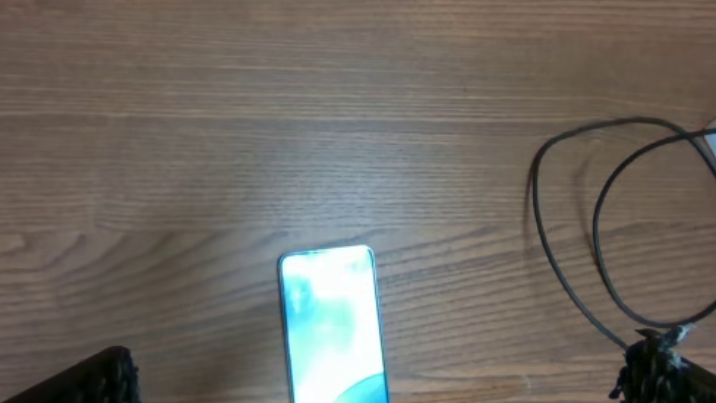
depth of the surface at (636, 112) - 46.8 cm
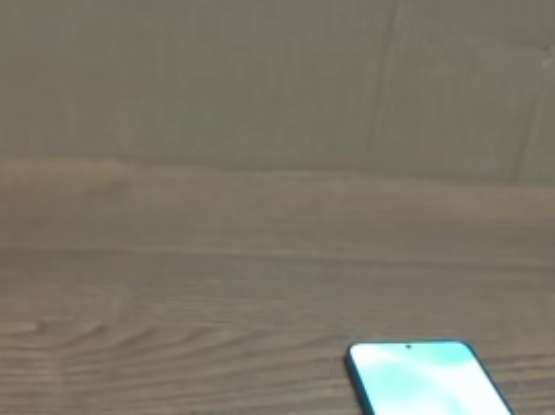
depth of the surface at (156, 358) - 36.7 cm
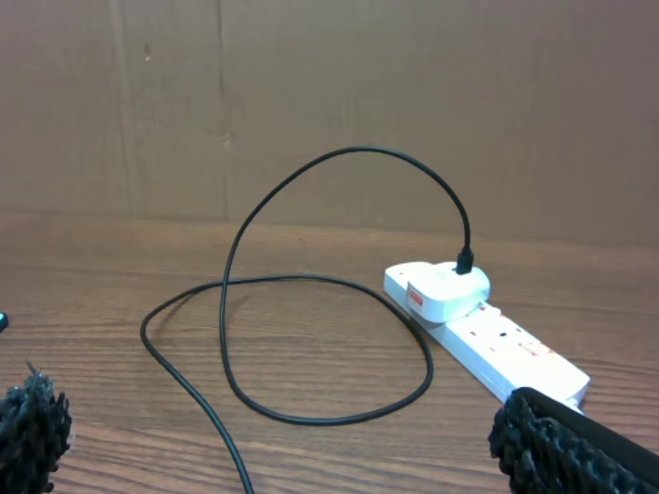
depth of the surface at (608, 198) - 60.4 cm
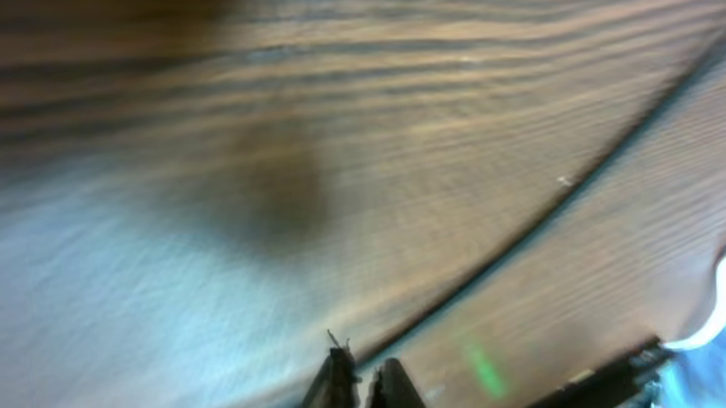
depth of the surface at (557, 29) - 9.0 cm
